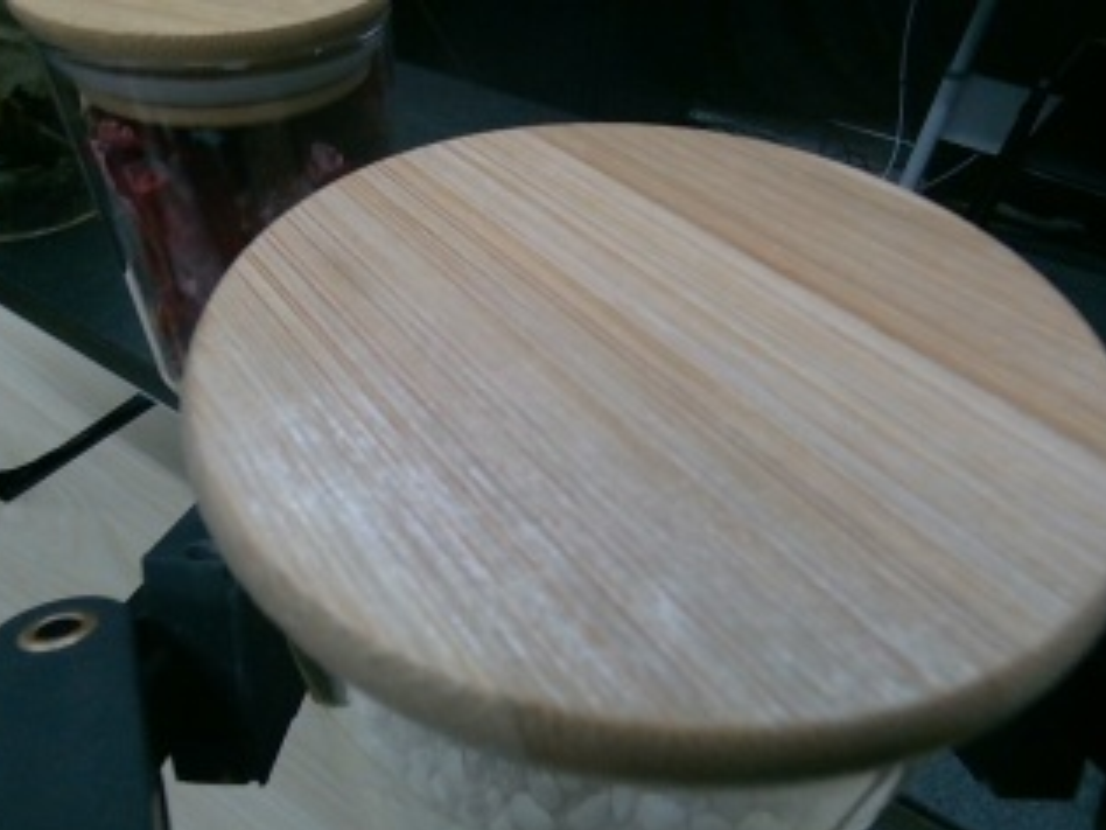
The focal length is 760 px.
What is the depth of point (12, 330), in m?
0.526
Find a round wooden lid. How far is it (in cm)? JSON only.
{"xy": [666, 453], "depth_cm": 6.4}
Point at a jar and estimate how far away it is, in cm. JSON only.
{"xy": [225, 96], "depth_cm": 12.7}
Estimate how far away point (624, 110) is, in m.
2.022
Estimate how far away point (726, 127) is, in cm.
224.6
